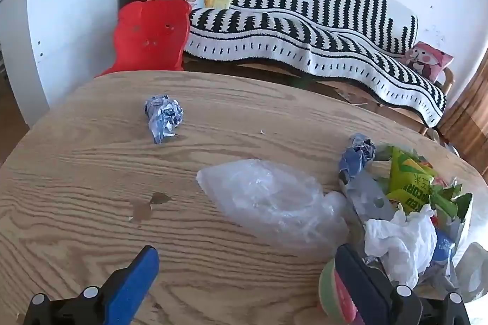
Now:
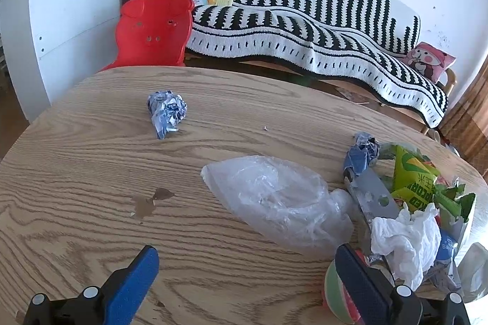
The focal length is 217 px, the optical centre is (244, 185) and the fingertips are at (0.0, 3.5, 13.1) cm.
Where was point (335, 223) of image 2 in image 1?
[329, 225]
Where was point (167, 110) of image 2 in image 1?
[164, 116]
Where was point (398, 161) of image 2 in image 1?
[394, 162]
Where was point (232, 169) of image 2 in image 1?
[227, 173]
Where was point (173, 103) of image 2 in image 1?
[169, 109]
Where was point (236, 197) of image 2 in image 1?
[231, 200]
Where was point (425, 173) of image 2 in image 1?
[421, 174]
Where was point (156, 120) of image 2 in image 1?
[152, 125]
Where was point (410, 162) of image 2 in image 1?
[406, 163]
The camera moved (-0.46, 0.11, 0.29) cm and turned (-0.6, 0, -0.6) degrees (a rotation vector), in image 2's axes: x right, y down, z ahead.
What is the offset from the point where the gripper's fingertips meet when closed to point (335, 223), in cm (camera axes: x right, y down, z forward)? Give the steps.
Match in image 1: (329, 225)
Lens distortion: small
With the camera's turn undone = (329, 225) rotated by (0.6, 0, 0.6) degrees = (328, 224)
Disparity in x = 328 − 335 = -7 px, too small to triangulate
Depth ≈ 16.6 cm
Right of the camera ≈ 7.5 cm
Down from the camera ≈ 3.2 cm
Offset = (right, down, depth) − fingertips = (7.5, 3.2, 16.6) − (0.0, 3.5, 13.1) = (7.5, -0.3, 3.5) cm
Between the fingers? no
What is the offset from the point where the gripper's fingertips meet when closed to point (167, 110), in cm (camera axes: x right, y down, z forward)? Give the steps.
Match in image 1: (164, 116)
Lens distortion: small
With the camera's turn undone = (164, 116) rotated by (0.6, 0, 0.6) degrees = (164, 113)
Disparity in x = 164 − 167 = -3 px, too small to triangulate
Depth ≈ 21.3 cm
Right of the camera ≈ -8.3 cm
Down from the camera ≈ -8.0 cm
Offset = (right, down, depth) − fingertips = (-8.3, -8.0, 21.3) − (0.0, 3.5, 13.1) = (-8.3, -11.5, 8.2) cm
Between the fingers? no
